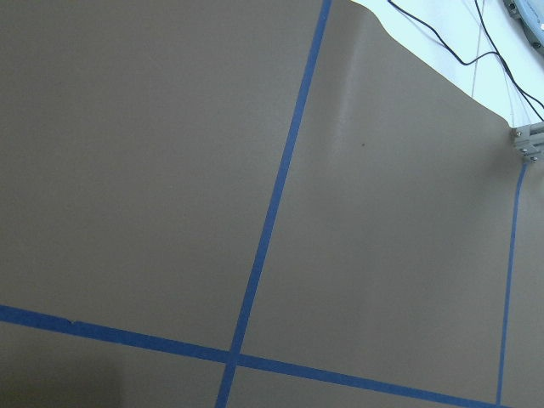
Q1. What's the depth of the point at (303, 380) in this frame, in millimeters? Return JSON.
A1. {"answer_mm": 375}

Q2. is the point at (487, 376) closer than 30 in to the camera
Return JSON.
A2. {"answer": true}

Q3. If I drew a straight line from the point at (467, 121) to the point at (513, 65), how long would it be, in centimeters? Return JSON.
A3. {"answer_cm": 41.5}

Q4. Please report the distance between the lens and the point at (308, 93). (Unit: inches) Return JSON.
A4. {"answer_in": 16.2}

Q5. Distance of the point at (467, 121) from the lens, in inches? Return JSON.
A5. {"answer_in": 21.5}

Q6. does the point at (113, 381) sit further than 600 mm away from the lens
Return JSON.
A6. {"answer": false}

